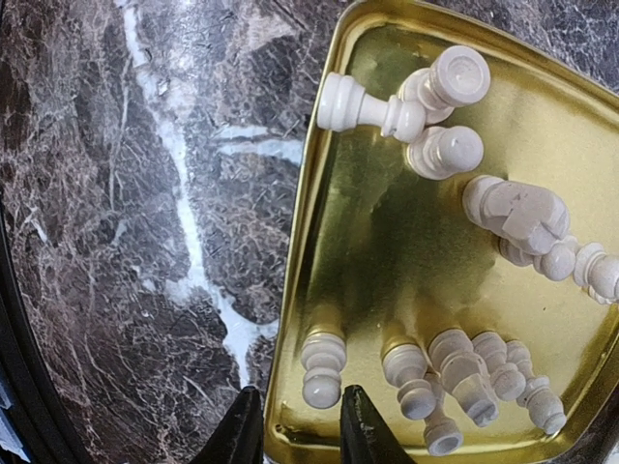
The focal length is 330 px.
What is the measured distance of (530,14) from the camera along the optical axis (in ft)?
0.27

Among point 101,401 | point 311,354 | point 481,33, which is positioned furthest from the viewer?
point 101,401

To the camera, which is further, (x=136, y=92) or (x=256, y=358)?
(x=256, y=358)

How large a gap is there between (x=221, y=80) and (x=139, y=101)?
0.03m

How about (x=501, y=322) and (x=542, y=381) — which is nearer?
(x=542, y=381)

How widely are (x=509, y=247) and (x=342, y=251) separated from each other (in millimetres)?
56

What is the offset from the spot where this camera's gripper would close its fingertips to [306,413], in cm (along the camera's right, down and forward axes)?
(0.2, 2.2, 2.9)

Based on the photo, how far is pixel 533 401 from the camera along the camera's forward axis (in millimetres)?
85

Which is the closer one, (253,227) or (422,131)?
(422,131)

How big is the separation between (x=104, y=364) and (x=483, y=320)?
0.525ft

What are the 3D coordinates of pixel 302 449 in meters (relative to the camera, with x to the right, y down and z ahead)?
(0.001, 0.094, 0.123)

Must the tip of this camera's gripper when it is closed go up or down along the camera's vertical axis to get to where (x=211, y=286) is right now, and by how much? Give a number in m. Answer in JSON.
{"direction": "up", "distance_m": 0.033}

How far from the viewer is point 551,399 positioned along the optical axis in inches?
3.15

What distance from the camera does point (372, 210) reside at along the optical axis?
0.10 meters

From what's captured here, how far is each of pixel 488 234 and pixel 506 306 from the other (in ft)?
0.10

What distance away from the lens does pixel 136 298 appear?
114 millimetres

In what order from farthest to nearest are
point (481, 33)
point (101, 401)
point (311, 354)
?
point (101, 401) > point (311, 354) > point (481, 33)

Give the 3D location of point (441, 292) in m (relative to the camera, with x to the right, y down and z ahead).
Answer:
(0.048, 0.020, 0.106)

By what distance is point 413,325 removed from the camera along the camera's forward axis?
109 mm

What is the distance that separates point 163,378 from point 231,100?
0.370ft

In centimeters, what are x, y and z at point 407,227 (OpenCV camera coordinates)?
(3.4, -0.2, 10.0)

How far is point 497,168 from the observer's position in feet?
0.31

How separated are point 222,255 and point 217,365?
0.153 ft

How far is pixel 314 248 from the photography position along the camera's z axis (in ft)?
0.34

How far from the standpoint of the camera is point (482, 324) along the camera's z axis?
10.9 cm

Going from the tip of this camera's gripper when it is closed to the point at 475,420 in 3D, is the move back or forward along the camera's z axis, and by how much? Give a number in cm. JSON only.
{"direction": "back", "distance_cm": 1.7}

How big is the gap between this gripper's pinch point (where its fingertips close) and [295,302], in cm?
3.2
